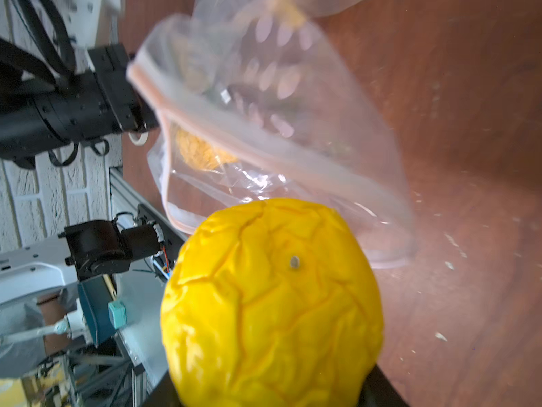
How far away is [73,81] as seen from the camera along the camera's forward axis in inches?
8.15

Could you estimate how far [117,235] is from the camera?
41.8 centimetres

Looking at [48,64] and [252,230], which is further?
[48,64]

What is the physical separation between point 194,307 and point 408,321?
0.202m

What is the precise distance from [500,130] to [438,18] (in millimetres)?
80

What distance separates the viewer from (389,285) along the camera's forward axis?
0.650ft

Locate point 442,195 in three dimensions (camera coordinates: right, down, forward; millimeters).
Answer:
(125, -6, 164)

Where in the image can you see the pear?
[273, 303]

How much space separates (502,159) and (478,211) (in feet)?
0.111

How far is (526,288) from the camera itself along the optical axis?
0.473 ft

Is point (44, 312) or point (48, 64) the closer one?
point (48, 64)

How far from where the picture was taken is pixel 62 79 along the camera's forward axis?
0.668 feet

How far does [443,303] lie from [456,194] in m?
0.079

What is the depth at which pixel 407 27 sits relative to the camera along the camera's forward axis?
0.161 metres

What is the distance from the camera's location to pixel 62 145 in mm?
220

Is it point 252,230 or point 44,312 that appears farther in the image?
point 44,312

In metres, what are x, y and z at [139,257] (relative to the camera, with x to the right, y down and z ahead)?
(-0.249, 0.096, 0.437)

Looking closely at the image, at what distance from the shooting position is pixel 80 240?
1.181 ft
